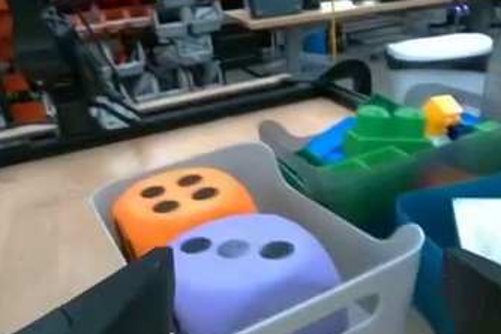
Operator: Left or right: where is the orange die @ [188, 196] relative to the jaws? Return JSON.
Robot: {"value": "left"}
Operator: What advance is still needed to bring the fingertips level with the purple die @ [254, 264]? Measure in cm. No need to be exact. Return JSON.
Robot: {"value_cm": 11}
Operator: Robot self-check: advance 40 cm in gripper direction; still short of the orange die @ [188, 196]? Return JSON.
Robot: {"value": false}
